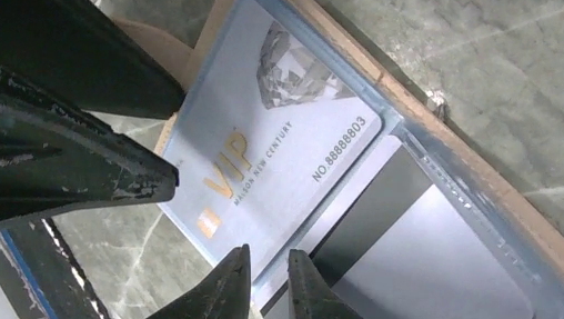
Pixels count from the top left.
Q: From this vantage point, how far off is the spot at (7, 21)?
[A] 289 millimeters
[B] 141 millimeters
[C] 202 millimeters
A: [B] 141 millimeters
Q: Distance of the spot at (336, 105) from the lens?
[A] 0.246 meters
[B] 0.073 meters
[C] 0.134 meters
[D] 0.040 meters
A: [C] 0.134 meters
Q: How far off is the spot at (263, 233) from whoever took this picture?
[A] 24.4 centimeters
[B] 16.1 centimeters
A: [B] 16.1 centimeters
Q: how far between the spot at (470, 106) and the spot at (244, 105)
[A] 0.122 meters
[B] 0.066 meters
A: [B] 0.066 meters
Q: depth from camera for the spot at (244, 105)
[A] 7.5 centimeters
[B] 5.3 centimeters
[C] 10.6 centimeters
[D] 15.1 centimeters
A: [D] 15.1 centimeters
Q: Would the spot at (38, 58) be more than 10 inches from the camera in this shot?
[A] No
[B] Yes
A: [A] No
